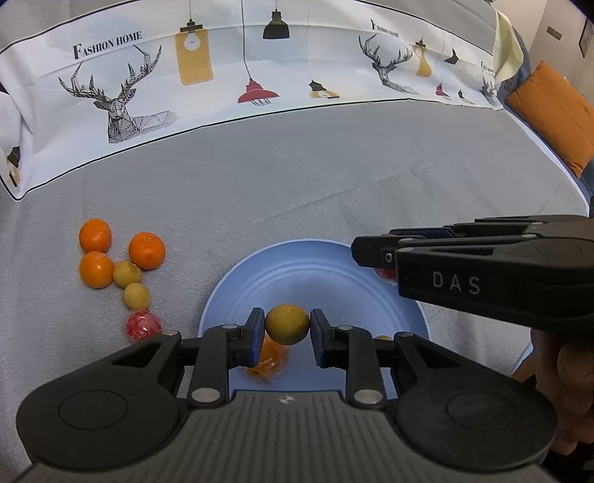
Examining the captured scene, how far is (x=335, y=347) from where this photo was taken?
0.318 ft

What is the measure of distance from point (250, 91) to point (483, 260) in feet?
1.67

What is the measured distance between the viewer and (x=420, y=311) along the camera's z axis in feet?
0.77

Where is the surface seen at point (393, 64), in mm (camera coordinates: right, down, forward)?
(273, -481, 572)

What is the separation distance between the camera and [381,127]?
1.513 ft

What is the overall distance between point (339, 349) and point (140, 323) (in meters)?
0.17

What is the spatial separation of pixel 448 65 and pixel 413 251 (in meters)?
0.93

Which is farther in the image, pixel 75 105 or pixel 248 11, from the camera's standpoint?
pixel 248 11

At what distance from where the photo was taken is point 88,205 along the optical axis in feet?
0.92

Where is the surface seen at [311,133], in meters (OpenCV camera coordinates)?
(0.035, -0.183, 0.416)

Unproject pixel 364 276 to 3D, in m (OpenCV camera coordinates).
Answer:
(0.075, 0.029, 0.267)

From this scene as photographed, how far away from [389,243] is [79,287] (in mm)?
288

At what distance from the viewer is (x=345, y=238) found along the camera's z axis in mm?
306

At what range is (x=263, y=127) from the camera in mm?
410

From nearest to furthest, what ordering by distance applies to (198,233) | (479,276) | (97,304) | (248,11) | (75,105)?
(479,276) → (97,304) → (198,233) → (75,105) → (248,11)

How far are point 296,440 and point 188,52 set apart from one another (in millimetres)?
559

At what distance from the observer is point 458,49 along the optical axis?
604mm

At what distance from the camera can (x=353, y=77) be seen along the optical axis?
0.55 meters

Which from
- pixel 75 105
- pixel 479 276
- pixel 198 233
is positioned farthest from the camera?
pixel 75 105

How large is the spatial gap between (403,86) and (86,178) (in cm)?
74.8

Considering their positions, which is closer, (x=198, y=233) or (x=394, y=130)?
(x=198, y=233)

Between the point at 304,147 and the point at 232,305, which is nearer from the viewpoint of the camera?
the point at 232,305

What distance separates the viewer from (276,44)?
1.464 ft
